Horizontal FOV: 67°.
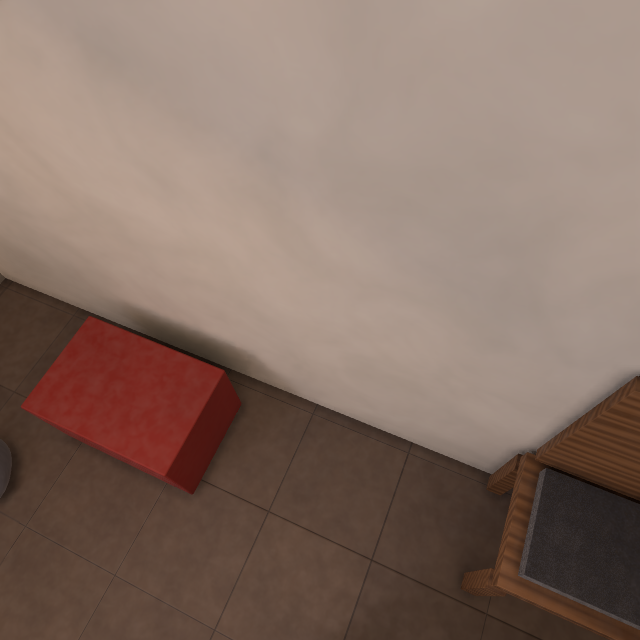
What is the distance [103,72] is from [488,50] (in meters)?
0.753

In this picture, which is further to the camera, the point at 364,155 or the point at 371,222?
the point at 371,222

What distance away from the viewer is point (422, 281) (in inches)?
43.94

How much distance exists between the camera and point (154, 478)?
207.2 centimetres

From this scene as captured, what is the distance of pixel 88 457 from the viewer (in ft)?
6.981

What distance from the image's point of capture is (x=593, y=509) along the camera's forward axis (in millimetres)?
1475

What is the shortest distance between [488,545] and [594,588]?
1.804 ft

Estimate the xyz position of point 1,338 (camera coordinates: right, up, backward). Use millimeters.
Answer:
(-1607, -93, -2443)

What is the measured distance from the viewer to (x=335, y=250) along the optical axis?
115.6cm

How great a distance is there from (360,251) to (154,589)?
5.213 ft

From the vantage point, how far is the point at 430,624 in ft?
5.826

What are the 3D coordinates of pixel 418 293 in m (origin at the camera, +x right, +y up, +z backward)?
(0.236, 0.064, -1.162)

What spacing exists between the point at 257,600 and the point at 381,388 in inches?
36.99

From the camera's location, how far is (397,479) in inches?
80.01

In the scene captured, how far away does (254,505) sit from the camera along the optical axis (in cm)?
200.3

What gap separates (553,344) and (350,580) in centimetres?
127.2

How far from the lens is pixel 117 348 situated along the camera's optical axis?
6.427 ft

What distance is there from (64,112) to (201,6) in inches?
22.31

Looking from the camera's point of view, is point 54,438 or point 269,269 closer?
point 269,269

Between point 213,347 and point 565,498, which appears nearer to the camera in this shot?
point 565,498

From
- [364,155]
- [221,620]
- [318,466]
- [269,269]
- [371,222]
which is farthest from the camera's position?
[318,466]

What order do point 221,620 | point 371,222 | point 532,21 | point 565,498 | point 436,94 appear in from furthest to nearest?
point 221,620, point 565,498, point 371,222, point 436,94, point 532,21

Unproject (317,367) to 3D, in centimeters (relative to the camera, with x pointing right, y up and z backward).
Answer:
(-0.9, -18.0, -183.3)
